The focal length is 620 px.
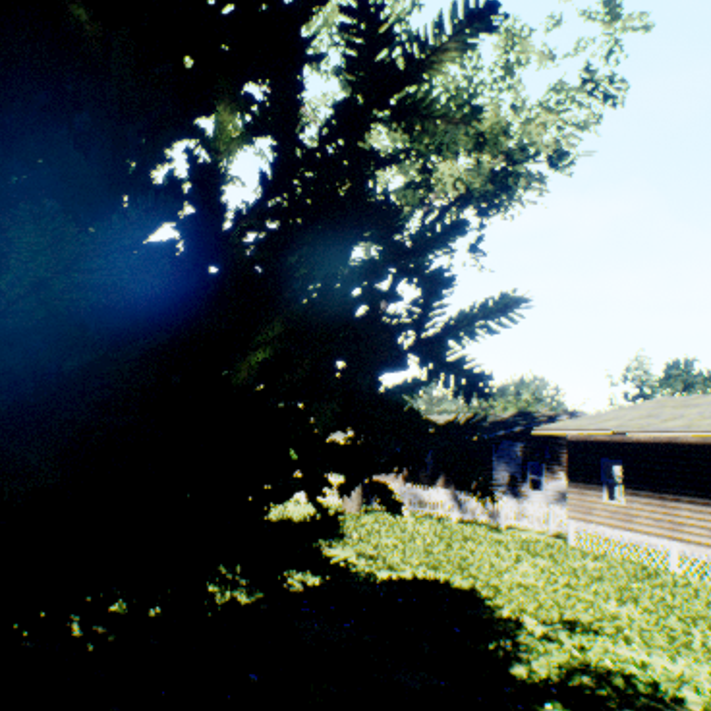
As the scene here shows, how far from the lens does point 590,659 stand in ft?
32.3

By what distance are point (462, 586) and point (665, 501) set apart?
12741mm

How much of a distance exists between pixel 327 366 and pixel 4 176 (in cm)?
217

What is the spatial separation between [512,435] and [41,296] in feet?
123

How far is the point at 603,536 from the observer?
86.8 ft

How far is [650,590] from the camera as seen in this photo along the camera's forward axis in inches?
707

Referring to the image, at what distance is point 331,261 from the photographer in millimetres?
1240

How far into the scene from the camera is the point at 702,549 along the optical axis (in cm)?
2232

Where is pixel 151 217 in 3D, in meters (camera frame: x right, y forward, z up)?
(-0.50, 1.41, 0.34)

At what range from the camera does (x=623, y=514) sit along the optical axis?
83.7ft

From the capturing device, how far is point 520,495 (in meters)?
37.2

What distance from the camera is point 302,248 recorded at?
4.50 feet

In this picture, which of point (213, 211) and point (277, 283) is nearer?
point (277, 283)

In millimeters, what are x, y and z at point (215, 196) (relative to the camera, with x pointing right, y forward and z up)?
(-348, 1449, 396)

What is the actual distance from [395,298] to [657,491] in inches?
984

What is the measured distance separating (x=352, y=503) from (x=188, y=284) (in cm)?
2685

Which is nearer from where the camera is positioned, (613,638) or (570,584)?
(613,638)

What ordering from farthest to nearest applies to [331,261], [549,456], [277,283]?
1. [549,456]
2. [277,283]
3. [331,261]

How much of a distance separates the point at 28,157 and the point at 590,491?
27.5m

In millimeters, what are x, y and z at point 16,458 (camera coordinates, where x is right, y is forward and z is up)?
(-1000, 1735, -301)

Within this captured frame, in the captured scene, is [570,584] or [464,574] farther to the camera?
[570,584]

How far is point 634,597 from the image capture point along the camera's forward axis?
1654cm

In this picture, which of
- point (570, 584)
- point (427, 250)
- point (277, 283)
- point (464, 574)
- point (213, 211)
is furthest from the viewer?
point (570, 584)
